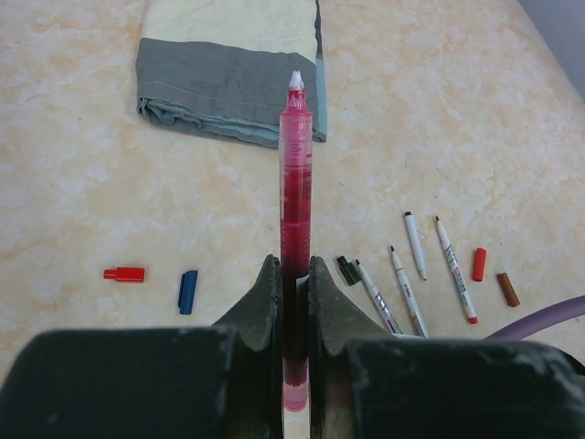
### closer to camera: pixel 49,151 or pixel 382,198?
In the depth comparison of pixel 49,151 and pixel 382,198, the closer one is pixel 49,151.

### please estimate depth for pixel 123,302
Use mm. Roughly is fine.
The distance from the camera to pixel 123,302 is 327mm.

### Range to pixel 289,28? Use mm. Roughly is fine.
The camera's distance to pixel 289,28 comes out to 436mm.

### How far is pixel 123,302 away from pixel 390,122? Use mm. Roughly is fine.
The Euclidean distance from pixel 123,302 to pixel 390,122 measures 389mm.

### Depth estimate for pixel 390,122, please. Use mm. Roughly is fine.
In camera coordinates, pixel 390,122 has a depth of 485mm.

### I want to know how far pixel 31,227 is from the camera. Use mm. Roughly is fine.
Pixel 31,227 is at a depth of 325mm.

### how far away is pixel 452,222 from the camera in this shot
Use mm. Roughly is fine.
Pixel 452,222 lies at roughly 460mm from the camera.

